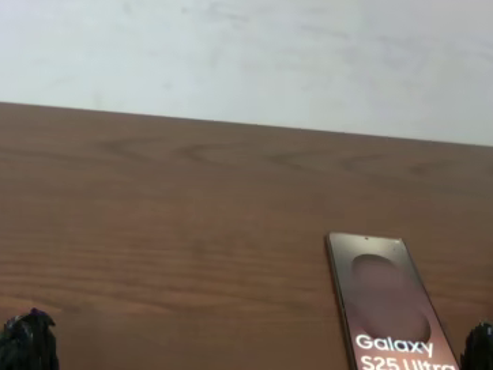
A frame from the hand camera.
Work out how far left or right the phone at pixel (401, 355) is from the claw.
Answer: right by 10 centimetres
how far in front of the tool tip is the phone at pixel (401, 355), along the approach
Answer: 15 centimetres
